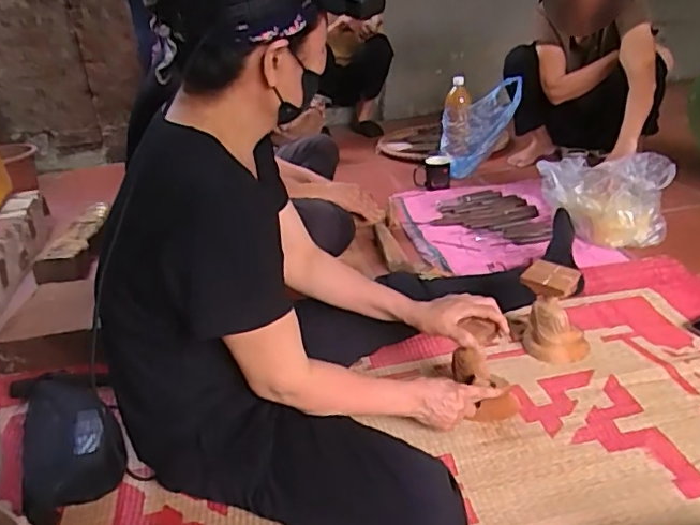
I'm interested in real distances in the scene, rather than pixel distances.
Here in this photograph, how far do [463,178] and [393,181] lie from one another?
0.776ft

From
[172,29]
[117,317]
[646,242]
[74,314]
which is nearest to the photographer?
[172,29]

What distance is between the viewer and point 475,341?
92.3cm

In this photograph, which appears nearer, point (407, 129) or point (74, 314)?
point (74, 314)

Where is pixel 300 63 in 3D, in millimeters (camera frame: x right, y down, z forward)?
(-60, -243, 732)

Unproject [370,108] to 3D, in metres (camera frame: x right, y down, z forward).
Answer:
(0.094, -0.713, 2.788)

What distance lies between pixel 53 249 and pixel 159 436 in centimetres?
92.9

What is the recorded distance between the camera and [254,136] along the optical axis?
29.29 inches

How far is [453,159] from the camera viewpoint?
2.016 meters

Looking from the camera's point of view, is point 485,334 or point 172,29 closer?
point 172,29

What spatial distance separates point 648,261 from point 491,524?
865mm

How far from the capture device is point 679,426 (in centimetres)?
94.6

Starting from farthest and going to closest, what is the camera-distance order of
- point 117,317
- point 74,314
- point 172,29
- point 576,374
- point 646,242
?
point 646,242 → point 74,314 → point 576,374 → point 117,317 → point 172,29

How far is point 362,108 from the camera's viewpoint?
2758 mm

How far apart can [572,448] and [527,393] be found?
0.139 metres

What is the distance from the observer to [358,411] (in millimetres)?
861

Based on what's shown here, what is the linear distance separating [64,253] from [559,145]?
163.4cm

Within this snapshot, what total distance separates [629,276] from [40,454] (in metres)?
1.208

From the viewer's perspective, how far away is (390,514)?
756 millimetres

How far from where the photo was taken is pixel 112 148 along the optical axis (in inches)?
95.13

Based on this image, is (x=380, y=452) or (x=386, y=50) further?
(x=386, y=50)

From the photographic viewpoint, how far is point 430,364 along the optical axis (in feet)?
3.740

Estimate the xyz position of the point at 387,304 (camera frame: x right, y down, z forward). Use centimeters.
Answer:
(6.0, 6.8, 96.0)
